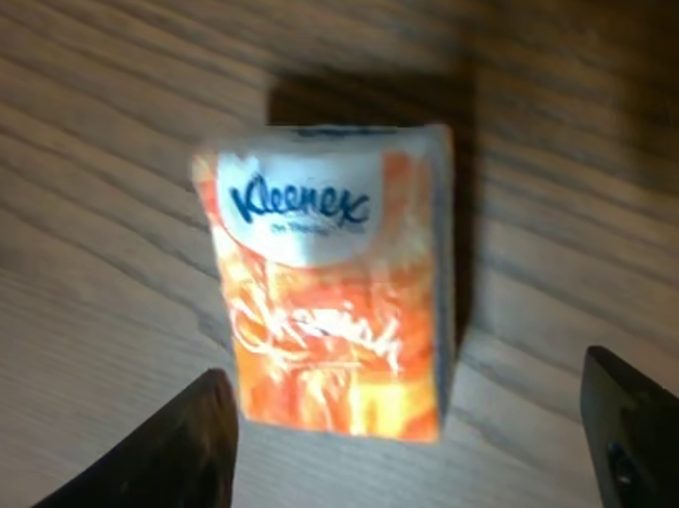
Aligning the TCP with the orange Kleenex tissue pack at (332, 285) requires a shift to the left.
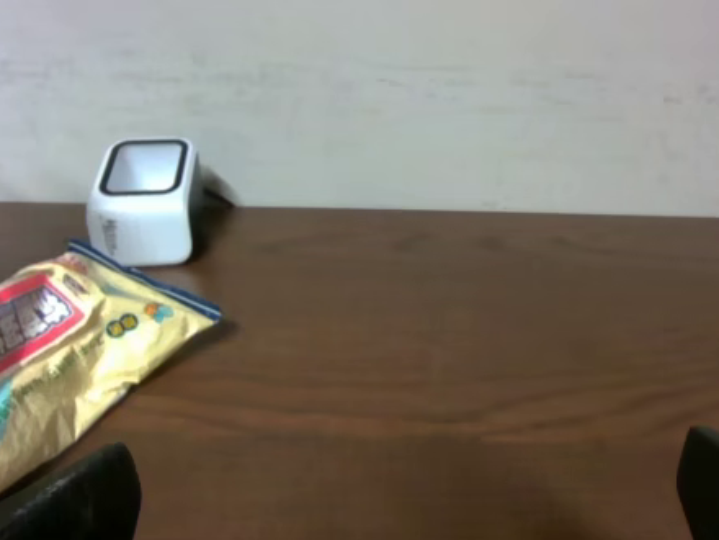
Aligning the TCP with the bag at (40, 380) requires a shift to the left.
